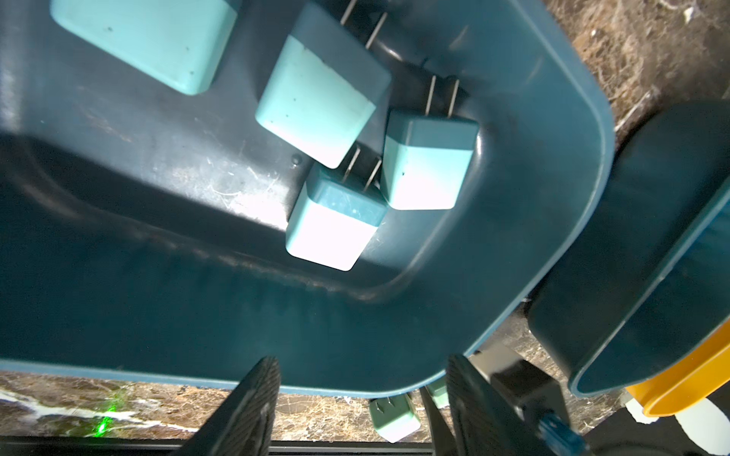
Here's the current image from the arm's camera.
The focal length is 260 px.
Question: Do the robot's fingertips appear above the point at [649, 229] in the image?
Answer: No

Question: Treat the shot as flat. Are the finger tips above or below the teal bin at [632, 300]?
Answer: Below

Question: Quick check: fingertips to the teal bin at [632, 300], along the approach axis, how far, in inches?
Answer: Approximately 2.6 in

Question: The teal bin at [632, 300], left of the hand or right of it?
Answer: Right

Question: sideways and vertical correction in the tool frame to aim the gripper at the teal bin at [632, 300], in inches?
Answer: 7.1 in right, 1.2 in down

